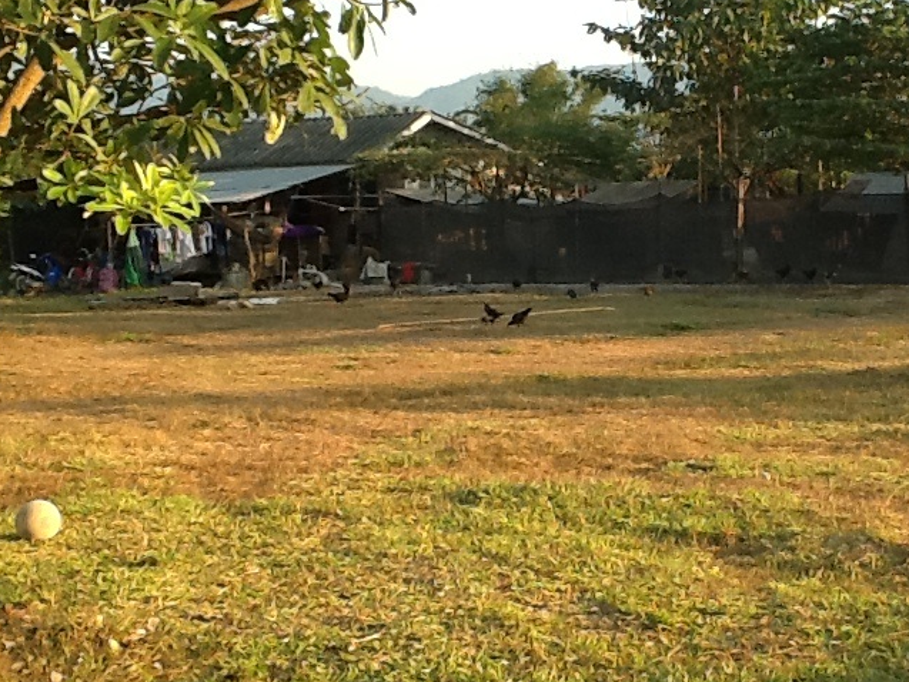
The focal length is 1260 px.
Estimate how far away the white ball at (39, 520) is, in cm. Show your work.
Endpoints: (14, 520), (63, 520)
Actual size ≈ 17.4 cm
Size in the image = 63 − 14 = 49 px
Depth = focal length × actual size ÷ size in the image = 1260 × 17.4 ÷ 49 = 447.4 cm
